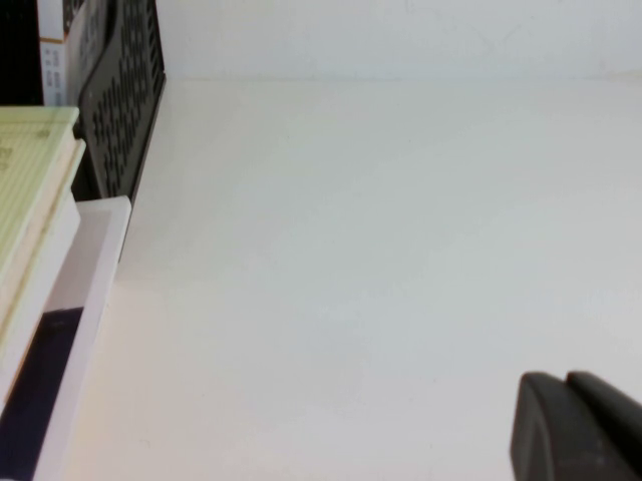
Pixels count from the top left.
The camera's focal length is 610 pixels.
3D dist point column 459, row 381 to point column 512, row 219 = 0.149 m
point column 577, row 272 minus point column 266, row 349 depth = 0.058 m
estimated depth of point column 435, row 166 = 0.462 m
